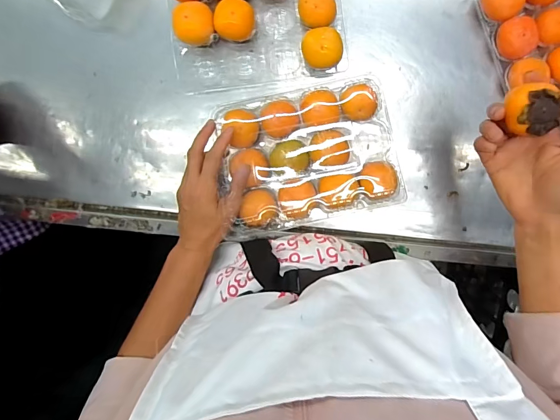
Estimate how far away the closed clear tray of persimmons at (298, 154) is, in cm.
44.3
